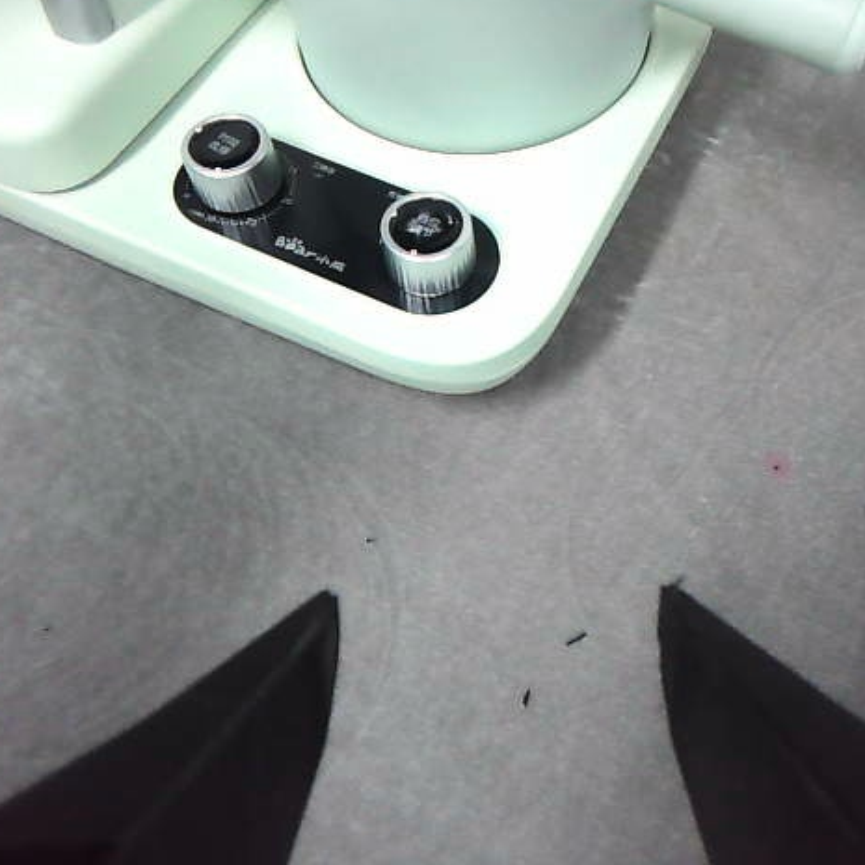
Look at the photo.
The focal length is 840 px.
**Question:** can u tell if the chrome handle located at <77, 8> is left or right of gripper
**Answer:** left

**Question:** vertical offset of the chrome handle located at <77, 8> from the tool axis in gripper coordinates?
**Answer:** 0.100 m up

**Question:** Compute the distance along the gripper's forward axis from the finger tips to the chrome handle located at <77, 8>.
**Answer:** around 0.240 m

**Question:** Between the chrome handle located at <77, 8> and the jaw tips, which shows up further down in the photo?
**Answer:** the jaw tips

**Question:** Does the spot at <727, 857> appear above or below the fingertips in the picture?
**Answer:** below

